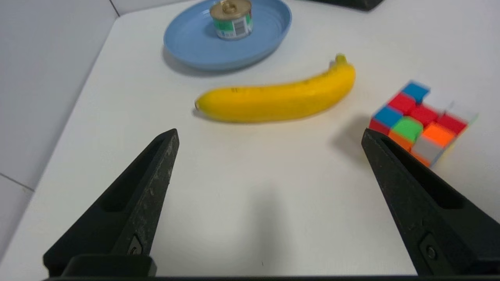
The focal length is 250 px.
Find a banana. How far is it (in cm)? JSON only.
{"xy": [292, 100], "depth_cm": 26.5}
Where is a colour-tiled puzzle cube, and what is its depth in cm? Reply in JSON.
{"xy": [424, 127], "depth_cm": 19.4}
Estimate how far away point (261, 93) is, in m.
0.271
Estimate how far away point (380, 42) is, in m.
0.348
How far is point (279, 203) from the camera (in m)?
0.232
